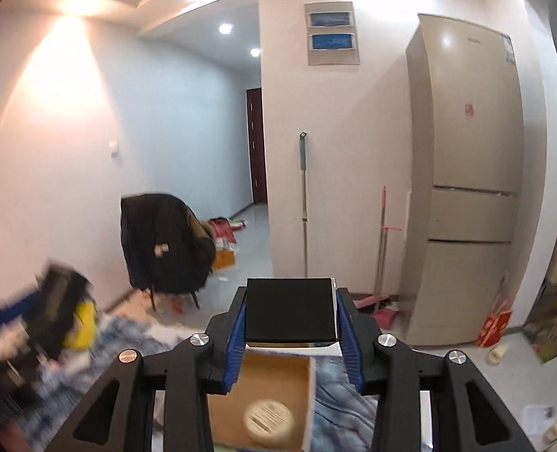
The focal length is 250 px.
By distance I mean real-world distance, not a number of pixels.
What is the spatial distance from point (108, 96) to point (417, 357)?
232.9 centimetres

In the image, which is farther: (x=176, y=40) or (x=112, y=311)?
(x=176, y=40)

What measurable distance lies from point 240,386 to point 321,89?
5.033 feet

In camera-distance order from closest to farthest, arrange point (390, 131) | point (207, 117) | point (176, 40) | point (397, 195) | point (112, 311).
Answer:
point (390, 131) < point (397, 195) < point (112, 311) < point (176, 40) < point (207, 117)

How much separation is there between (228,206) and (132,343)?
11.090ft

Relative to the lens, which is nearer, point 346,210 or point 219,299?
point 346,210

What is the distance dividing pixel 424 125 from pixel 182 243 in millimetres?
1493

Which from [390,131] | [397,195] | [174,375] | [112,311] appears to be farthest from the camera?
[112,311]

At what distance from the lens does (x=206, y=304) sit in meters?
1.823

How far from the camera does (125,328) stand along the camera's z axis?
1.634ft

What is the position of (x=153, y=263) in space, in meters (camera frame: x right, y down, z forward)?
(-0.800, 0.234, 1.415)

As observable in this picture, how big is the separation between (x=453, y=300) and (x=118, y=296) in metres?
2.456

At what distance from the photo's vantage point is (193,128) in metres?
2.762

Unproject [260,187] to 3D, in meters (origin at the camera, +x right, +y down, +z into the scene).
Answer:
(-0.331, -0.706, 4.513)

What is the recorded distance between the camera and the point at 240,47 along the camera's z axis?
8.336 feet

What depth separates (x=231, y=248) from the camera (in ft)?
8.651

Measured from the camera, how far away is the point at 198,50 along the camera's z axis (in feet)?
7.962

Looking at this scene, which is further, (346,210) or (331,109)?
(346,210)

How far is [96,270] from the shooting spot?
5.084 ft

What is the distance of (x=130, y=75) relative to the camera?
1.635 metres

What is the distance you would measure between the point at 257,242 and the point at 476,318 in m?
2.431

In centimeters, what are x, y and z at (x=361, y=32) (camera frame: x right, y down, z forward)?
(50.5, -122.3, 112.4)

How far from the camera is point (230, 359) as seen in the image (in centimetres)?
7.0
